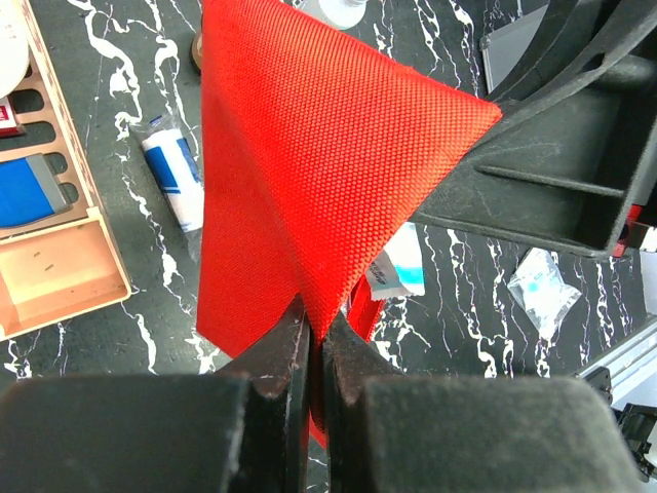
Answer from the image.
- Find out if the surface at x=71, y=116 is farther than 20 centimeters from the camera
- yep
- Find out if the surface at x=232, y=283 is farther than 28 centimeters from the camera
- nope
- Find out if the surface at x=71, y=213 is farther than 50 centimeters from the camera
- nope
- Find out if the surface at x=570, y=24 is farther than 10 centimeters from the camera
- yep
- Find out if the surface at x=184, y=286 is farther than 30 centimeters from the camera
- yep
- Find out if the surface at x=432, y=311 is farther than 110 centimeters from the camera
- nope
